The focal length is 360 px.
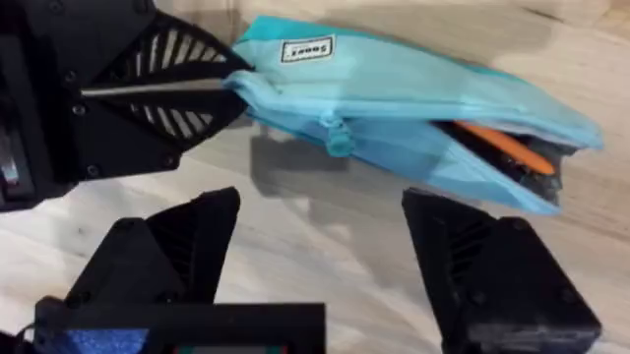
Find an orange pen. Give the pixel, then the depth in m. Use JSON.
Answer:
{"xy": [502, 147], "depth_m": 0.225}

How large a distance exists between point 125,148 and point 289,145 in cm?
13.7

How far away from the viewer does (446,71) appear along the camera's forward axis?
0.644ft

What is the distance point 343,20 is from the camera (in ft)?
0.864

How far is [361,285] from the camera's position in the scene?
0.327 metres

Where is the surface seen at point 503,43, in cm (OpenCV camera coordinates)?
(13.0, -9.1, 25.4)

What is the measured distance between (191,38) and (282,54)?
54 millimetres

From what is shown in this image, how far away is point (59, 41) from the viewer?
6.46 inches

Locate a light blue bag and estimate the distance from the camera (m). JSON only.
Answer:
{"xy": [413, 93], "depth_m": 0.180}

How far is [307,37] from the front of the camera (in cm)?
22.7

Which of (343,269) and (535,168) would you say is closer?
(535,168)

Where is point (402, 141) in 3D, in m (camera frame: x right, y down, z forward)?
(0.047, -0.018, 0.204)

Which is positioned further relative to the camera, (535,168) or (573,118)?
(535,168)

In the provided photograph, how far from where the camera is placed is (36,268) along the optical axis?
37.2 centimetres

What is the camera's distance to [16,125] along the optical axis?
154 mm

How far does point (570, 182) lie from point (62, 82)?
33.5 cm

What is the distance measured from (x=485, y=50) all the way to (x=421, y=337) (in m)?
0.255

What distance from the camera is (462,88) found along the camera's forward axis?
0.182m

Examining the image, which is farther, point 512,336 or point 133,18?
point 133,18
